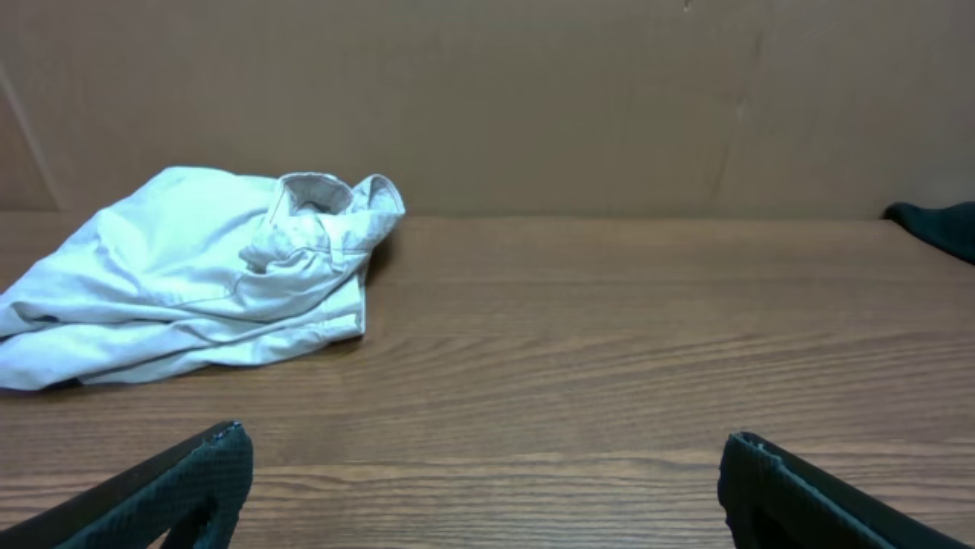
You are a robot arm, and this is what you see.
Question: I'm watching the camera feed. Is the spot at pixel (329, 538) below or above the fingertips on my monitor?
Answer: below

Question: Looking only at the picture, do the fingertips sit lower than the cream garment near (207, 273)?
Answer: yes

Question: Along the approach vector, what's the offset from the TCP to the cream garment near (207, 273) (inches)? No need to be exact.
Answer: around 11 inches

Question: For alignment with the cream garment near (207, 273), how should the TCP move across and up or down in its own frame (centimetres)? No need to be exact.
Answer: left: 22 centimetres and down: 9 centimetres

